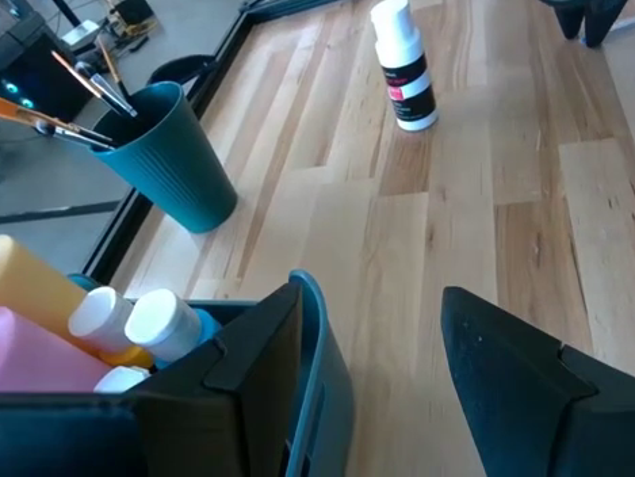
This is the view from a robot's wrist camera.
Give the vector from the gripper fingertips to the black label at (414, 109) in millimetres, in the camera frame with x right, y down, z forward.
[54, -120, 239]
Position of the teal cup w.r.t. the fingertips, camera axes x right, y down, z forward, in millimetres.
[-132, -73, 204]
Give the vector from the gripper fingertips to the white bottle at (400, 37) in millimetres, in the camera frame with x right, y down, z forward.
[36, -159, 197]
